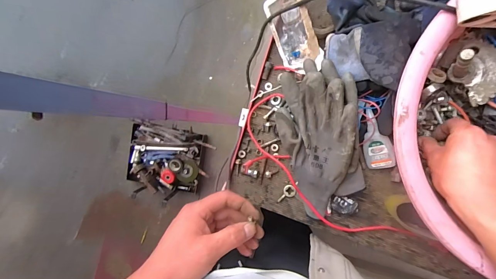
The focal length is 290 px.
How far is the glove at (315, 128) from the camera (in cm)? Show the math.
Edge pixels: (310, 58), (323, 215)
True size ≈ 22.3 cm
Size in pixels = sqrt((323 - 310)^2 + (215 - 58)^2) = 158 px
Distance = focal length * true size / size in pixels = 290 * 22.3 / 158 = 40.9 cm
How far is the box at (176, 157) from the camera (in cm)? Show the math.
Edge pixels: (129, 148), (216, 148)
True size ≈ 38.0 cm
Size in pixels = 216 - 129 = 87 px
Distance = focal length * true size / size in pixels = 290 * 38.0 / 87 = 126.7 cm
